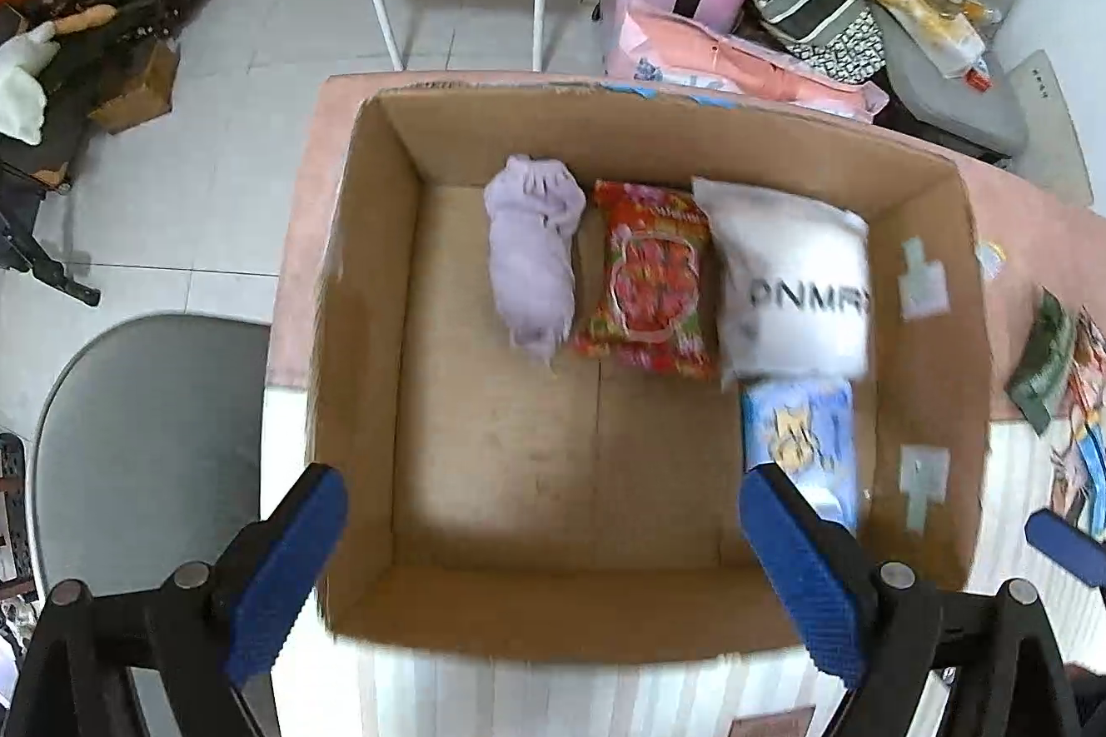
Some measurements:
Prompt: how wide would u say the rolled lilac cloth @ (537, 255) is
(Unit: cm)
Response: 4.7 centimeters.

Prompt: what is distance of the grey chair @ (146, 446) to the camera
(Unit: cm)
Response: 25.2 centimeters.

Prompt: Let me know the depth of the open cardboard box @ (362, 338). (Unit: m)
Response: 0.249 meters.

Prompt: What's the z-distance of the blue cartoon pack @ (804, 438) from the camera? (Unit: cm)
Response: 26.9 centimeters.

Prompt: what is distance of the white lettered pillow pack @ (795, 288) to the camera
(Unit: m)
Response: 0.250 meters.

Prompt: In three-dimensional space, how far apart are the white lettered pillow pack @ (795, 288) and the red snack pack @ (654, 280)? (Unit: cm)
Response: 8.0 centimeters.

